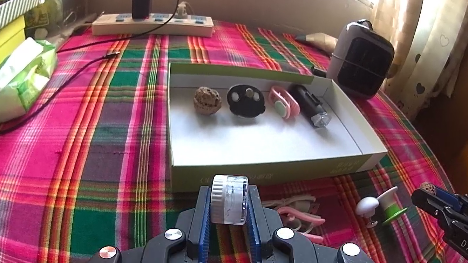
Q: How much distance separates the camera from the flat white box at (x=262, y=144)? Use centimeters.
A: Approx. 22.1 cm.
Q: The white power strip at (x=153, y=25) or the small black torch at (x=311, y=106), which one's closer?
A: The small black torch.
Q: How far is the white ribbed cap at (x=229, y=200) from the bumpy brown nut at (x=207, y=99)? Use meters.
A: Approx. 0.132 m.
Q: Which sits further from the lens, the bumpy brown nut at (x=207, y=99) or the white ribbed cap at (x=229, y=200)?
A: The bumpy brown nut.
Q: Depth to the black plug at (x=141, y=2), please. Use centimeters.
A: Approx. 34.5 cm.
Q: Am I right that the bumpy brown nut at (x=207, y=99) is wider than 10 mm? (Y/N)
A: Y.
